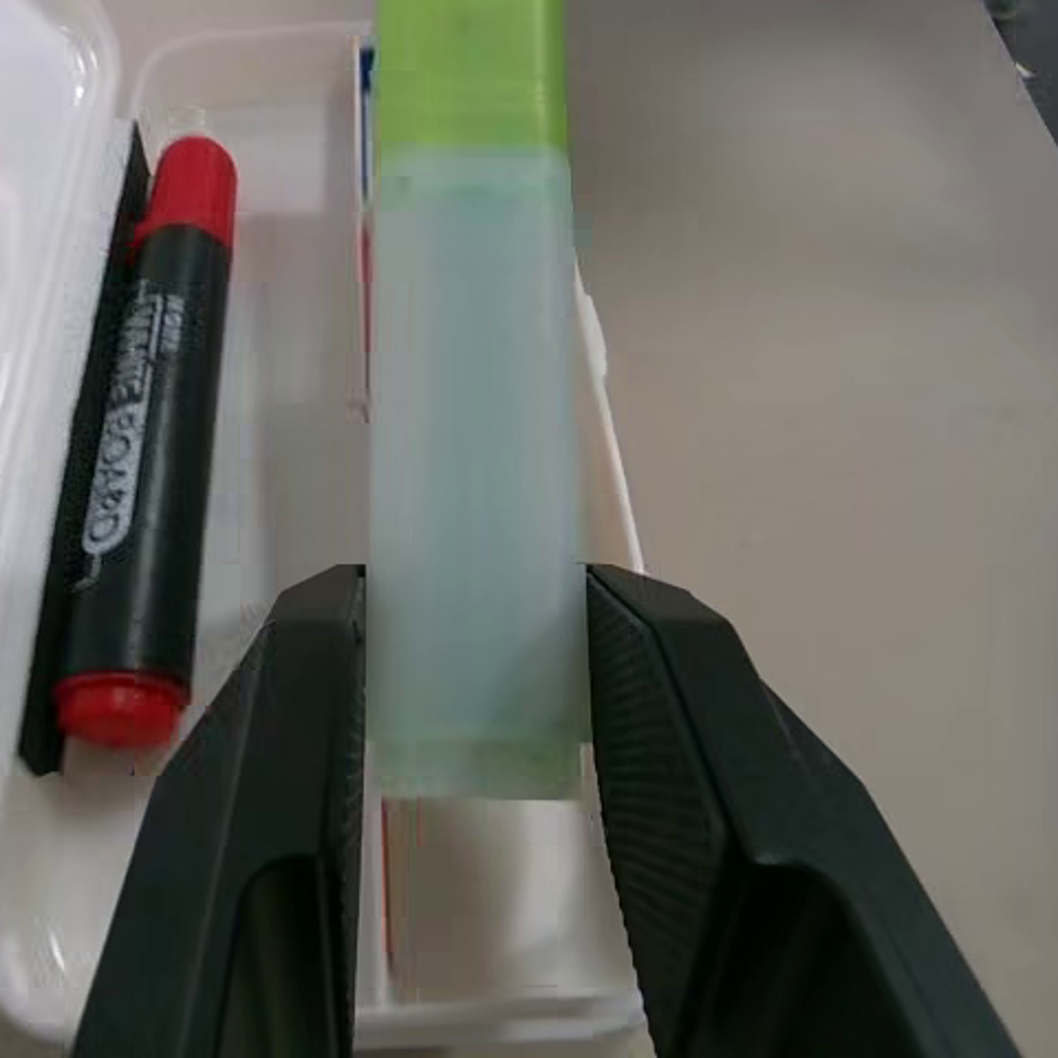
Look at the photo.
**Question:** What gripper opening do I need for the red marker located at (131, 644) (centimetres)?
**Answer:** Around 1.6 cm

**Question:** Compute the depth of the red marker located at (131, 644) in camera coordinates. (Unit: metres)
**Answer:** Around 0.114 m

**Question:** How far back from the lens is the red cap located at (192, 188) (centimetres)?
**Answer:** Around 16.1 cm

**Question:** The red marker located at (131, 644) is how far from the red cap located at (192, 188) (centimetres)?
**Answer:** Around 9.2 cm

